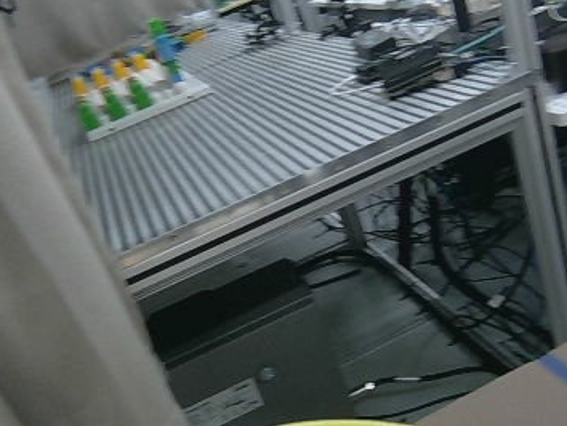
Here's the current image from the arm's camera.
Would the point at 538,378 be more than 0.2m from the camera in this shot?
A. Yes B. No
A. Yes
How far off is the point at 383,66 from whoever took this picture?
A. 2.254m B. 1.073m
B. 1.073m
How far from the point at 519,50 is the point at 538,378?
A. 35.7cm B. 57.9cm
B. 57.9cm
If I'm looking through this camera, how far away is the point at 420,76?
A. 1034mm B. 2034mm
A. 1034mm
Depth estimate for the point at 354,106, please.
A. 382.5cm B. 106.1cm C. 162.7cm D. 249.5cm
B. 106.1cm
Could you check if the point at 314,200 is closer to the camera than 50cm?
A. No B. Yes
A. No
